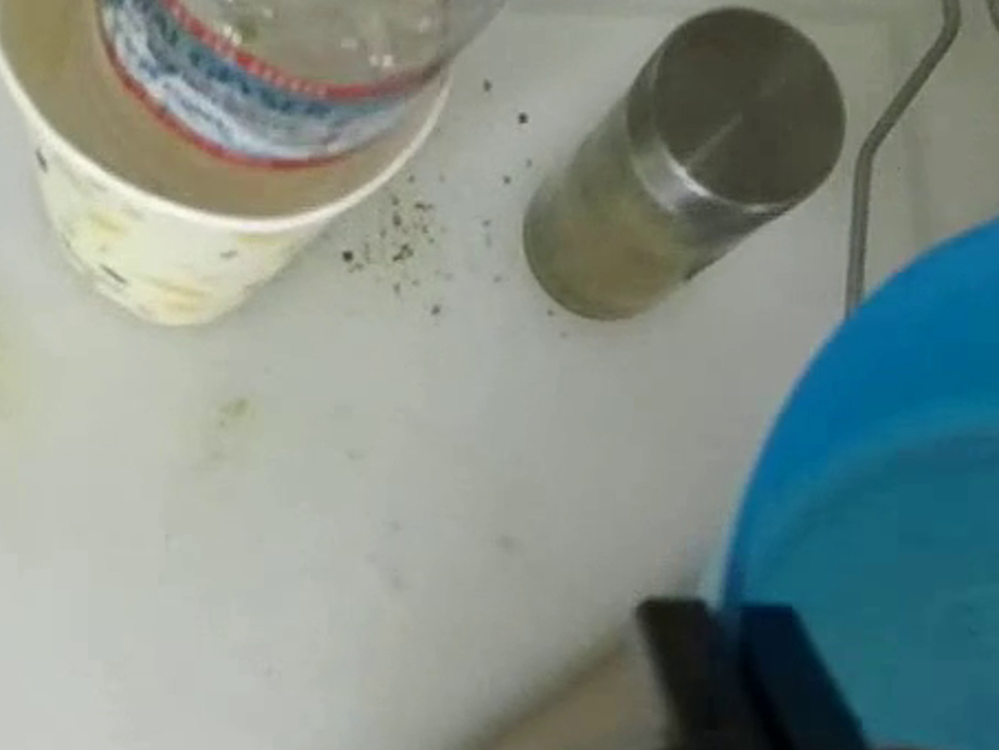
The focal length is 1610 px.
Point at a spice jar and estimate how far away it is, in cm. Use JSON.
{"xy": [678, 161], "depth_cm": 33.3}
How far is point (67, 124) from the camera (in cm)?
27.5
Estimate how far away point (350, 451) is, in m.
0.40
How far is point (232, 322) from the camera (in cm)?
39.4
